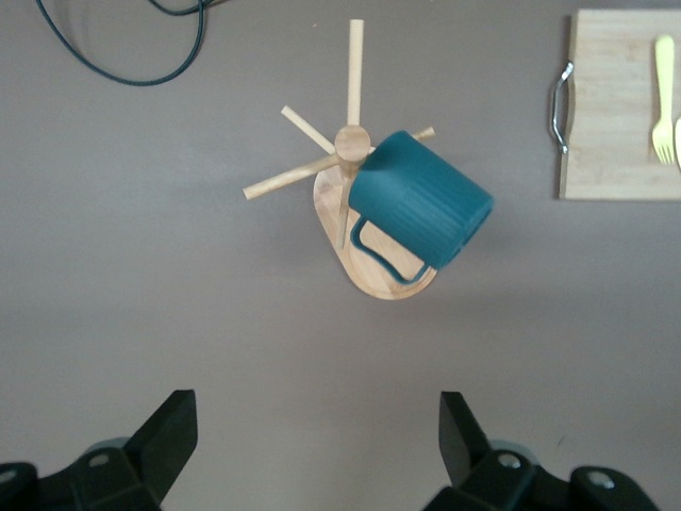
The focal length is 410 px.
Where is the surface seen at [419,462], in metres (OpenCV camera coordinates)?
(0.114, 0.304, 0.617)

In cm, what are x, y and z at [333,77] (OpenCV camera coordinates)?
(-1.4, -24.3, 54.7)

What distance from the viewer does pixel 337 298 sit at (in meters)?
0.585

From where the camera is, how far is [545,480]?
10.4 centimetres

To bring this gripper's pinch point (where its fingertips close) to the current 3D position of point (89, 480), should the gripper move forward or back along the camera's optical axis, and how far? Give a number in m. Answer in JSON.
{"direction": "back", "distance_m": 0.067}

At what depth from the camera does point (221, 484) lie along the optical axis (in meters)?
0.623

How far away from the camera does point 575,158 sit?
0.544m

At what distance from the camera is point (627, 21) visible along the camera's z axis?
0.521 metres

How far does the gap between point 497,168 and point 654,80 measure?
8.78 inches

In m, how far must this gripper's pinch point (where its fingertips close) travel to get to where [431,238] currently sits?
0.191

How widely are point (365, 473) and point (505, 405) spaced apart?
233mm

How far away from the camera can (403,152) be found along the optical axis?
1.065 ft

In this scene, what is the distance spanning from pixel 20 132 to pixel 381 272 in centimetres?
52.5

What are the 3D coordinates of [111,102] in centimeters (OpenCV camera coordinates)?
(-31.3, -21.2, 55.0)

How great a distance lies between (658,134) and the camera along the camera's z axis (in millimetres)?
534

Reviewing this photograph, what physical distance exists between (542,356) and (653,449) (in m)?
0.229

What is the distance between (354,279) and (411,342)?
0.407 feet

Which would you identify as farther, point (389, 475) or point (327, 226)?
point (389, 475)

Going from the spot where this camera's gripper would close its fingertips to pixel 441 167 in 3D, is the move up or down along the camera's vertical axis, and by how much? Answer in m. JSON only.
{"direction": "up", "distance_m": 0.135}

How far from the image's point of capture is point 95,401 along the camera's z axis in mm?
604

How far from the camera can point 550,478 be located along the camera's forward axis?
10.7 centimetres

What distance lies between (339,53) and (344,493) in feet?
2.078

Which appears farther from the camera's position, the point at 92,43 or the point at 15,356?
the point at 15,356

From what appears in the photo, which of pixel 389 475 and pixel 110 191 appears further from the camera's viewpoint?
pixel 389 475

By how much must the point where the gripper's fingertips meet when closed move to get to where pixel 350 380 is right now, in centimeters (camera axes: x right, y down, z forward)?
(2.0, 11.3, 43.6)
